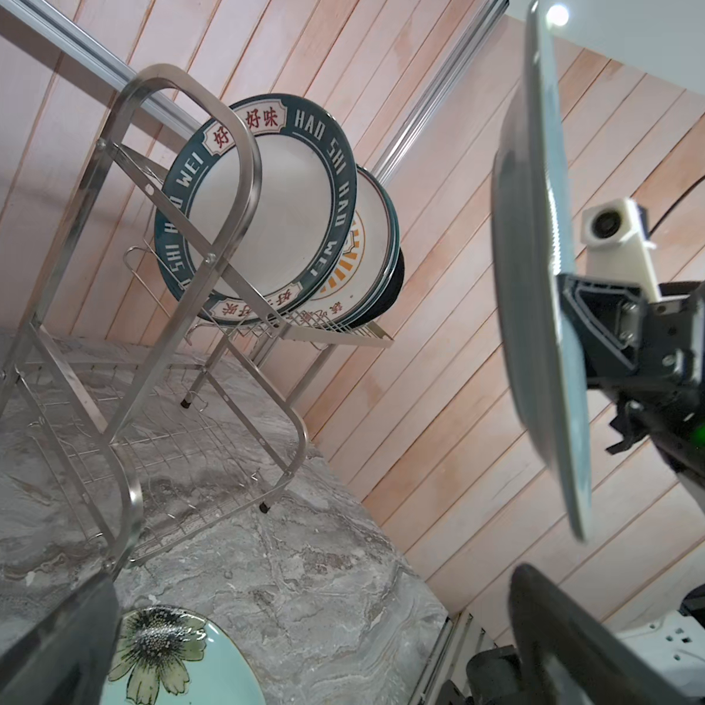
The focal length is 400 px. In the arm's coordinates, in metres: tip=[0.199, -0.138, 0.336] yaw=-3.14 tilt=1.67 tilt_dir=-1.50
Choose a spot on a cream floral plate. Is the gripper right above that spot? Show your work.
Cream floral plate: at (177, 662)
Spot straight below the gripper: below the image
Gap right in the image: about 0.058 m
Gap up in the image: about 0.186 m
Image right, in the arm's axes = (cos(yaw), sin(yaw)) = (cos(-3.14), sin(-3.14)) = (-1.000, -0.002)
Image up, in the arm's axes = (-sin(yaw), cos(yaw)) = (0.002, -1.000)
Move = gap right * image right + gap up * image up = 0.058 * (-1.000, -0.002) + 0.186 * (0.002, -1.000) = (-0.058, -0.186) m
New position = tip + move = (0.199, -0.138) + (-0.058, -0.186) = (0.141, -0.324) m
Distance to move = sqrt((-0.058)^2 + (-0.186)^2) = 0.195 m
Lined up (within 0.02 m)? 0.195 >= 0.02, so no
